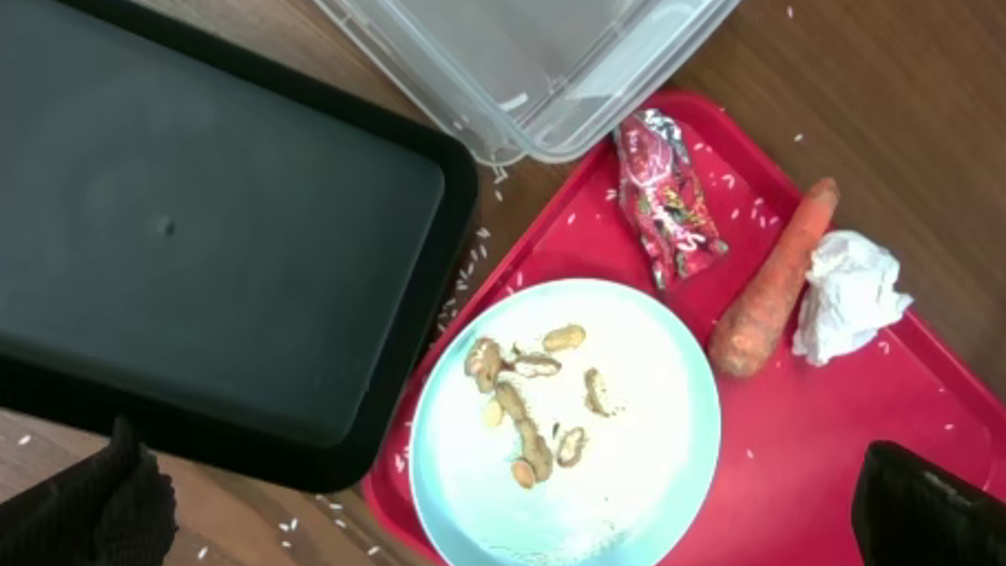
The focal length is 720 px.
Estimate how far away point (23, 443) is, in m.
0.34
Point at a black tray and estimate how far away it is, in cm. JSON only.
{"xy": [140, 233], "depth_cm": 35.0}
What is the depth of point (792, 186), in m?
0.44
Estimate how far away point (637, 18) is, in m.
0.41
